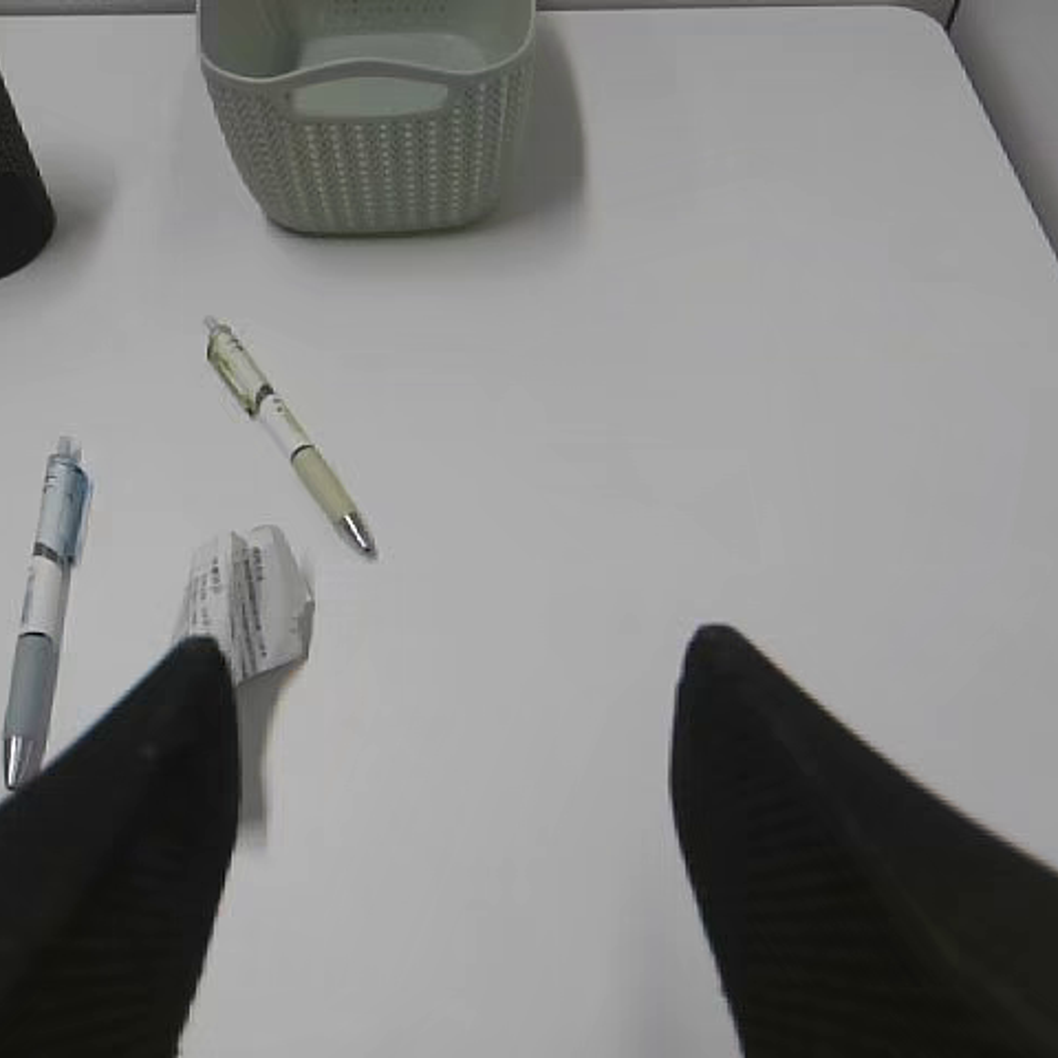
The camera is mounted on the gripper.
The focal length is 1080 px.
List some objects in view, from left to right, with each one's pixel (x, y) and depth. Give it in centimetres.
1. blue pen: [65, 497], 41.4 cm
2. beige pen: [228, 355], 46.0 cm
3. crumpled white paper: [250, 594], 36.2 cm
4. gray plastic basket: [336, 115], 44.6 cm

